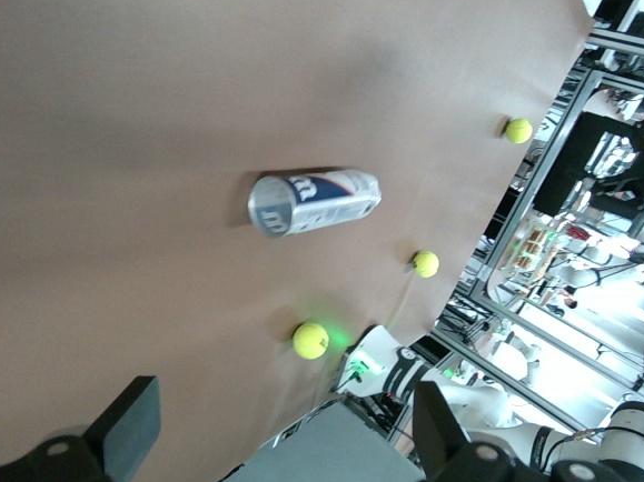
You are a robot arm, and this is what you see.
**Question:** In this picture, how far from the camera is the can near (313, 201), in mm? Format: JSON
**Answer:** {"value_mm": 546}

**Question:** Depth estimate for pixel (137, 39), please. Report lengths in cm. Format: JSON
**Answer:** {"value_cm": 34.4}

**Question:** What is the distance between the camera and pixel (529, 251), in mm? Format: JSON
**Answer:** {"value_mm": 2393}

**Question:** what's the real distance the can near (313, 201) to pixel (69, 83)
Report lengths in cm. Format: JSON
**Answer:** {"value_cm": 29.7}

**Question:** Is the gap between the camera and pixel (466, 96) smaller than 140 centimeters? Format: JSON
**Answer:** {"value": true}

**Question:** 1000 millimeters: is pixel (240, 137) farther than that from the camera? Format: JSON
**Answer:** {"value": false}

